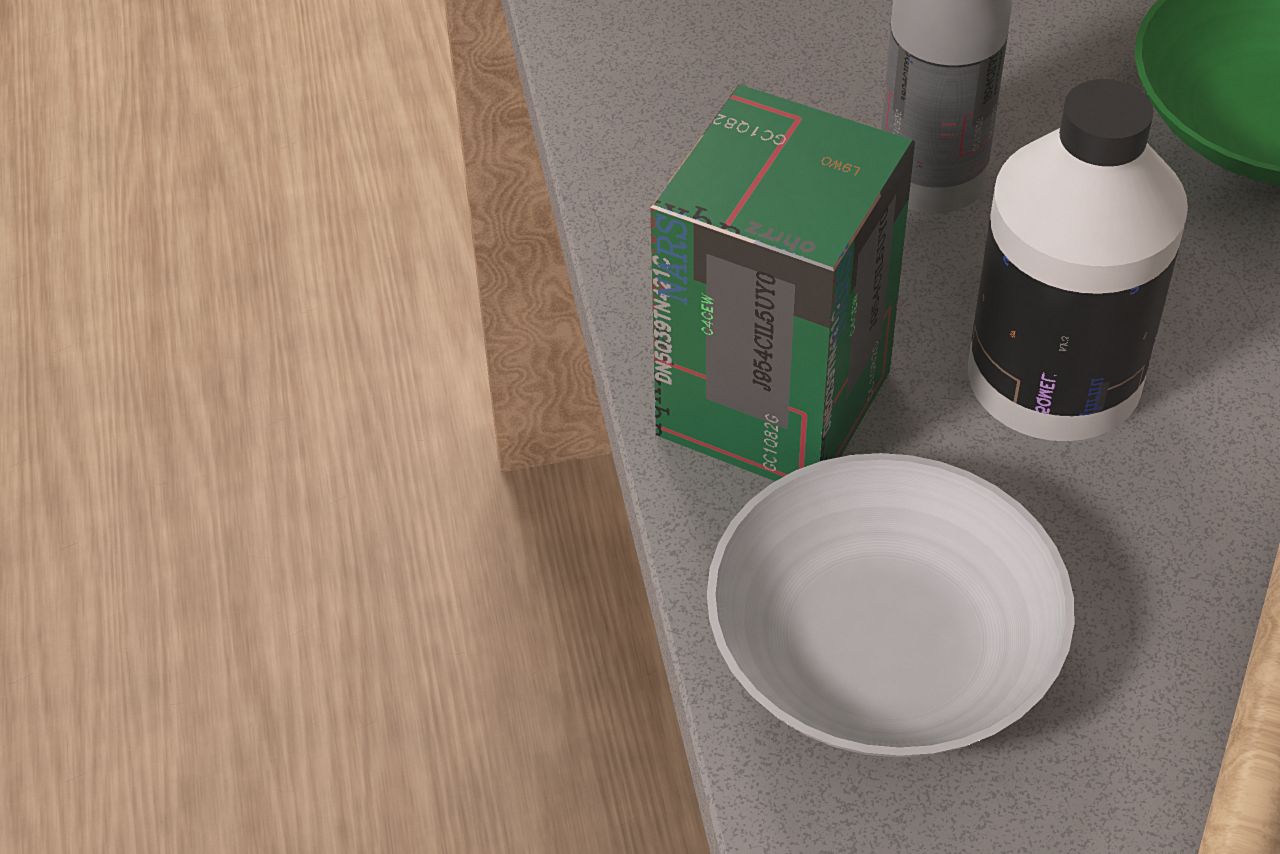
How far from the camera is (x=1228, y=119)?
0.903m

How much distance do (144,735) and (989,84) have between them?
3.144ft

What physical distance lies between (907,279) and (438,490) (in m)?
0.893

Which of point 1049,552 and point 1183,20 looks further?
point 1183,20

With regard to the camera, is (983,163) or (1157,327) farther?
(983,163)

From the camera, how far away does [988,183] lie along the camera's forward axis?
0.886m

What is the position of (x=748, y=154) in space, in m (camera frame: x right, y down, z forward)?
(0.038, -0.094, 0.721)

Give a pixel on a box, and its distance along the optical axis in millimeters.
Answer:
(776, 282), 704 millimeters

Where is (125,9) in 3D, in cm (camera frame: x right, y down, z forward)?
(-51.5, -41.8, 209.1)

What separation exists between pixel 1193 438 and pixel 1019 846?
0.192 meters

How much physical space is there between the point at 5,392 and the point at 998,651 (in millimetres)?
1241

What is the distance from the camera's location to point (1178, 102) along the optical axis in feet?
2.961

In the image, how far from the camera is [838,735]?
69.9cm

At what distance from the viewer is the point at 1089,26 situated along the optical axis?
0.950m

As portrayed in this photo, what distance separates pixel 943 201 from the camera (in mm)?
870

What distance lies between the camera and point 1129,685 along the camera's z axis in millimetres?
727

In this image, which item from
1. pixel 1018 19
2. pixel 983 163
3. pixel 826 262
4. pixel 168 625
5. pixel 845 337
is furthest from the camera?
pixel 168 625

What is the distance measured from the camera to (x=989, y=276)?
0.765m
